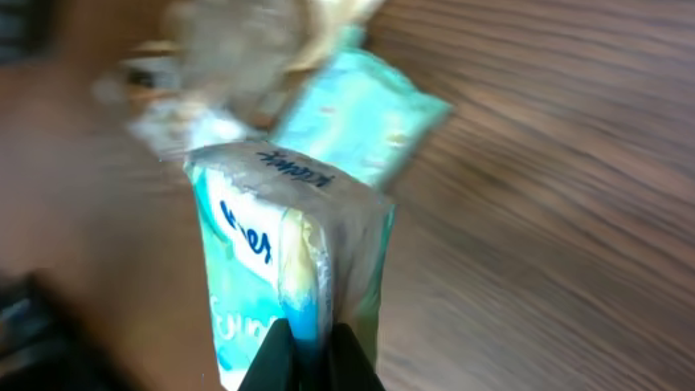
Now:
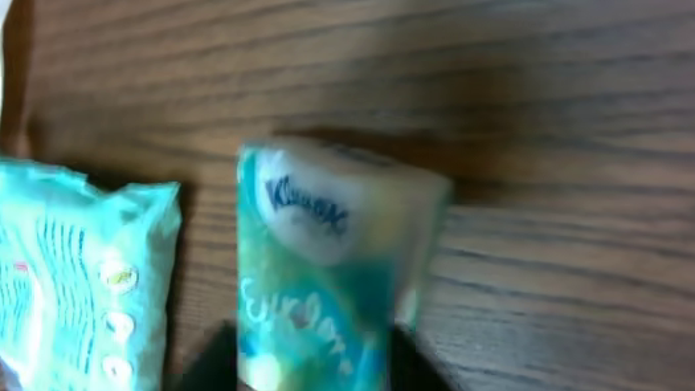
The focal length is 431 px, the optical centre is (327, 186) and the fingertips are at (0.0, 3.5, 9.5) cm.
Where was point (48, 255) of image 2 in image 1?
[359, 109]
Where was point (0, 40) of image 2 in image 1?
out of view
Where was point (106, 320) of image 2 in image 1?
[364, 157]
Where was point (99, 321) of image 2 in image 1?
[363, 156]
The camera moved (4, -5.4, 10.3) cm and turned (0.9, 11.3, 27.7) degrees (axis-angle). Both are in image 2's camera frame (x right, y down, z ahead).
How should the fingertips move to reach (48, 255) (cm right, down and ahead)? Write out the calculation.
Match in image 1: (359, 109)
Lens distortion: small
With the camera's turn undone = (359, 109) rotated by (-0.9, -11.3, -27.7) degrees = (239, 129)
Disparity in x = 239 - 48 = 191 px
Pixels from centre = 239 - 327 = -88 px
Depth = (focal length * move right - pixels from centre * move ahead) / disparity = (431 * 4 - (-88) * 10.3) / 191 = (1724 - (-906.4)) / 191 = 2630.4 / 191 = 13.8 cm
Right of the camera = (x - centre x) * depth / focal length = (48 - 327) * 13.8 / 431 = -8.9 cm
Down from the camera = (y - centre y) * depth / focal length = (255 - 186) * 13.8 / 431 = 2.2 cm
Offset = (right, down, depth) - fingertips = (-8.9, 2.2, 13.8) - (0.0, 3.5, 9.5) = (-8.9, -1.3, 4.3) cm
Between the fingers? no
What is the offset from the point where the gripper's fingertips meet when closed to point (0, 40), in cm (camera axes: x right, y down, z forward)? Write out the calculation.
Match in image 1: out of view, so can't triangulate
Depth ~ 14.0 cm
Right of the camera ~ -10.8 cm
Down from the camera ~ -4.8 cm
Offset = (right, down, depth) - fingertips = (-10.8, -4.8, 14.0) - (0.0, 3.5, 9.5) = (-10.8, -8.3, 4.5) cm
Between the fingers? no
